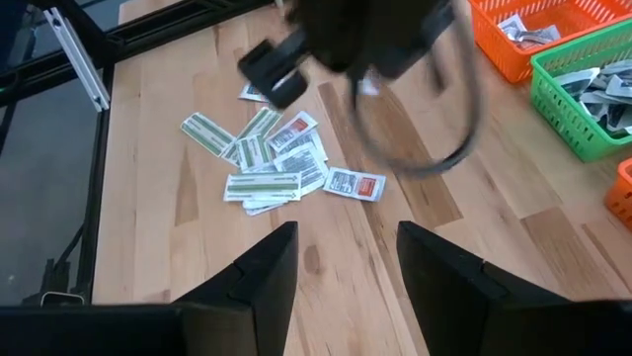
In a mirror-image copy of this picture, where would the green-and-white strip packet at x=202, y=130 be relative to the white packet at x=354, y=184: right or left? -> right
If a bug swapped left and right in a detector, which object would it wrongly call the right one, the green-and-white strip packet at x=202, y=130 or the white packet at x=354, y=184? -> the green-and-white strip packet
